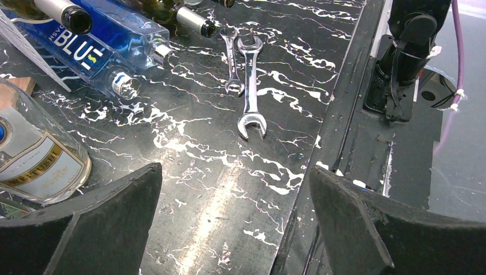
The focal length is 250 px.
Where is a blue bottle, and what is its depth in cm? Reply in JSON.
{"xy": [88, 57], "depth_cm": 34.3}
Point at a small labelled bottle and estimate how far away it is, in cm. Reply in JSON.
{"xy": [44, 158], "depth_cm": 25.4}
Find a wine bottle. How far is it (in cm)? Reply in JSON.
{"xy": [167, 11], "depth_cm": 44.2}
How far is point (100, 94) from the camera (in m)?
0.41
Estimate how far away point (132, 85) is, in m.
0.35
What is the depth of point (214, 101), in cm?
39.9
